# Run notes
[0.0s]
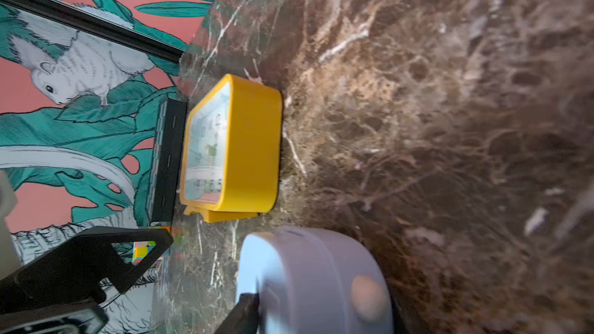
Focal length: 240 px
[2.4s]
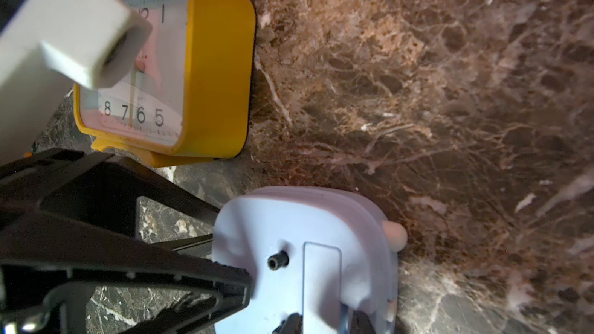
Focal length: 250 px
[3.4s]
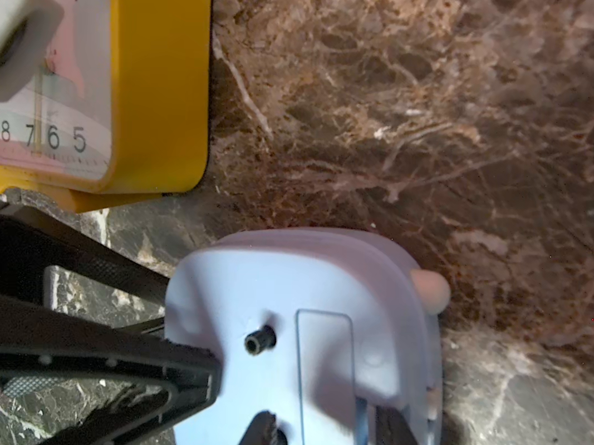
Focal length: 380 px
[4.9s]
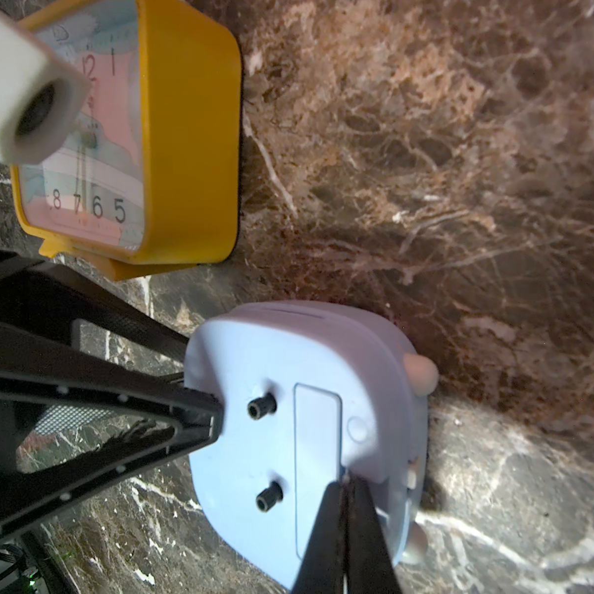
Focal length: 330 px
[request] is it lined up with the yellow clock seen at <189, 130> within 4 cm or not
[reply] no
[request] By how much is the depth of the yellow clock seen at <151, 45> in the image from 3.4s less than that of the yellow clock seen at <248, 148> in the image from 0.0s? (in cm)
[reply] 3.6
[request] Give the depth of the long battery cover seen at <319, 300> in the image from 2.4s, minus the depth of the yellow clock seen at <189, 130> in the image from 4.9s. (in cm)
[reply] -2.9
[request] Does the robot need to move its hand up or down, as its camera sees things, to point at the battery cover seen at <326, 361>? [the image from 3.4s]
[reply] up
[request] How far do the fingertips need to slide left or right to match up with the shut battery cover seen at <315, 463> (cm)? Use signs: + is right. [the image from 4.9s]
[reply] -1.0
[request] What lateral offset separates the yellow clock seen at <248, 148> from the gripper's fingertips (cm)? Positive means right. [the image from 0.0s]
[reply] -5.4
